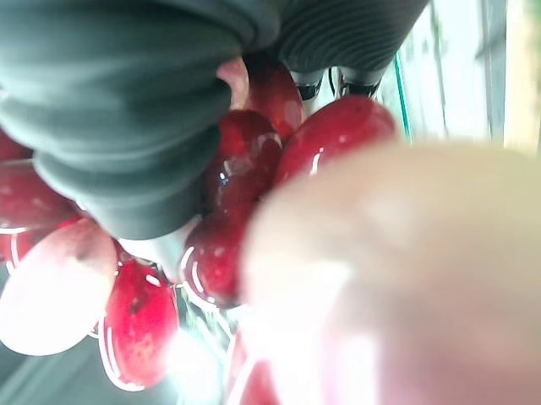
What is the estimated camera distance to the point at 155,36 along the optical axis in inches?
1.53

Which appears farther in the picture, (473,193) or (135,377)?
(135,377)

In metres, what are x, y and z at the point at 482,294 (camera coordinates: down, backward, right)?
(0.016, -0.054, 0.046)

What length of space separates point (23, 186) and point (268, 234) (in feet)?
0.254

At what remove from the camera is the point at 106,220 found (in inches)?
2.56

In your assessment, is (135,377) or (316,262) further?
(135,377)

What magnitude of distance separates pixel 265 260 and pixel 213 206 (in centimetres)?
2.1

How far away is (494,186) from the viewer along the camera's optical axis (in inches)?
2.80

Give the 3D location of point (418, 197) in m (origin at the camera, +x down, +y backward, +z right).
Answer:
(-0.004, -0.064, 0.038)

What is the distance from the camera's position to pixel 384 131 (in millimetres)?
73

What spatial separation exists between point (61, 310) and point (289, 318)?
0.070 meters

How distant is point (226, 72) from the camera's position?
0.062 metres

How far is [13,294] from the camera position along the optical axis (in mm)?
78

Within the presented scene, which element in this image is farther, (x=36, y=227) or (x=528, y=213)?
(x=36, y=227)

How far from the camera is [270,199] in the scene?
2.97 inches

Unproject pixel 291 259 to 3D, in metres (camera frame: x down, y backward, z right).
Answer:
(0.011, -0.067, 0.008)

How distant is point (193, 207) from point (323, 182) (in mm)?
35

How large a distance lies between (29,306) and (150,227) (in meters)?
0.049

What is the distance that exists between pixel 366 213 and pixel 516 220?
0.107ft

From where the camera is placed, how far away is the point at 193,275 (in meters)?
0.070

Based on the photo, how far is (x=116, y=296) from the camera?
9.0cm
